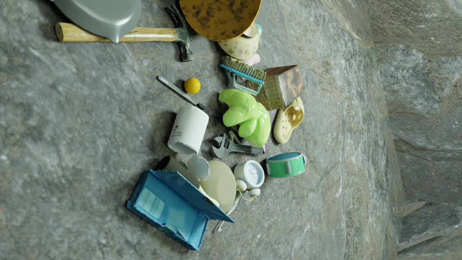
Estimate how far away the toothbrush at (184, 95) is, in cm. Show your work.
Edge pixels: (156, 76), (205, 109)
Physical size across the line of sight ≈ 14.6 cm
Size in pixels = sqrt((205 - 156)^2 + (109 - 76)^2) = 59 px
Focal length ≈ 330 px
Depth = focal length * physical size / size in pixels = 330 * 14.6 / 59 = 81.7 cm
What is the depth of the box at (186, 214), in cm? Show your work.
Edge pixels: (150, 169), (228, 221)
Physical size across the line of sight ≈ 20.5 cm
Size in pixels = sqrt((228 - 150)^2 + (221 - 169)^2) = 94 px
Depth = focal length * physical size / size in pixels = 330 * 20.5 / 94 = 72.0 cm
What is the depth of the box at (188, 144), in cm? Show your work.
Edge pixels: (194, 106), (196, 178)
Physical size across the line of sight ≈ 17.2 cm
Size in pixels = sqrt((196 - 194)^2 + (178 - 106)^2) = 72 px
Depth = focal length * physical size / size in pixels = 330 * 17.2 / 72 = 78.8 cm
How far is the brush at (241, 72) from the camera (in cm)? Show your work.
Edge pixels: (219, 65), (263, 84)
Physical size across the line of sight ≈ 13.9 cm
Size in pixels = sqrt((263 - 219)^2 + (84 - 65)^2) = 48 px
Depth = focal length * physical size / size in pixels = 330 * 13.9 / 48 = 95.6 cm
